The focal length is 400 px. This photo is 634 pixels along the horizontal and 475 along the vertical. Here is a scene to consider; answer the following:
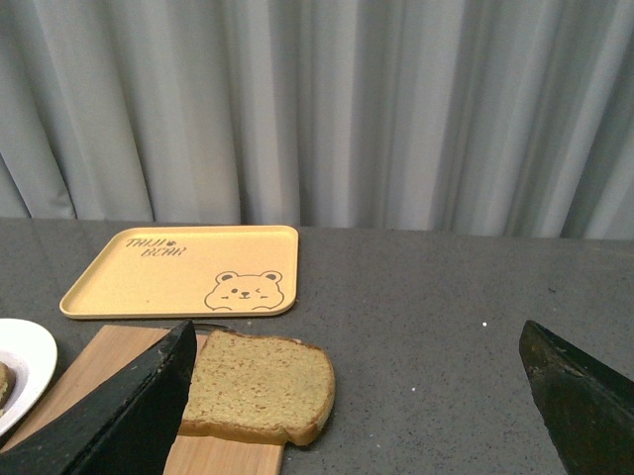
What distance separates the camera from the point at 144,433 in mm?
76

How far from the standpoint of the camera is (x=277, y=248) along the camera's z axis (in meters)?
0.659

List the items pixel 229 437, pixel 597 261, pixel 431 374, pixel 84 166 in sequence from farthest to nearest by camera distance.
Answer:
pixel 84 166
pixel 597 261
pixel 431 374
pixel 229 437

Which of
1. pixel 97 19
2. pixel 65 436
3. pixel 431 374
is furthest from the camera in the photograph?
pixel 97 19

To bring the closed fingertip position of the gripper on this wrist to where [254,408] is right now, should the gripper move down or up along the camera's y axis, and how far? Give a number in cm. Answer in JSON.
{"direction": "down", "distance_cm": 12.9}

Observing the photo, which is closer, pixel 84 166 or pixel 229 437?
pixel 229 437

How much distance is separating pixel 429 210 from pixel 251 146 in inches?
12.84

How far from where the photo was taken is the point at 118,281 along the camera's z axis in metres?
0.582

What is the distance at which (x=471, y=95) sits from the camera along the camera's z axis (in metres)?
0.622

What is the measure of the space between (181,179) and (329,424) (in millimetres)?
485

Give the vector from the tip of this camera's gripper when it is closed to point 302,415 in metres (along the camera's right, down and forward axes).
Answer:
(-0.021, 0.132, 0.252)

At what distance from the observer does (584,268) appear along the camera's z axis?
0.606m

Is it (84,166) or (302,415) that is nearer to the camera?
(302,415)

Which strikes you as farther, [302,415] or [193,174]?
[193,174]

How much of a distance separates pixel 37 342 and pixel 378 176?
0.551m

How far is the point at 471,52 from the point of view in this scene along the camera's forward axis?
0.581 m

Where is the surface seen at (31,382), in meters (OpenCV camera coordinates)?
(-0.290, 0.142, 0.396)

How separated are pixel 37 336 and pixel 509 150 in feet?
2.304

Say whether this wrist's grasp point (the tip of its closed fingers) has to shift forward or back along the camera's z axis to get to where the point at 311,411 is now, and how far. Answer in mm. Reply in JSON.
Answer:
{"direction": "forward", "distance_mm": 254}

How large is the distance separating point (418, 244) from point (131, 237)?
0.501 m

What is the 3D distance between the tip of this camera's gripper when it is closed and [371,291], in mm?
465

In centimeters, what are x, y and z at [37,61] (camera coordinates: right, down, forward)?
(-43.7, -28.2, 60.9)

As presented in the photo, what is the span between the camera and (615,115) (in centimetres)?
60.3

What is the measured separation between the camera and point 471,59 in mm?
588

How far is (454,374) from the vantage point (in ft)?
1.402

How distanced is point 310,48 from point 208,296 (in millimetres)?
405

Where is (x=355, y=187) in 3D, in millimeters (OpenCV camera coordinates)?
(65, -95, 686)
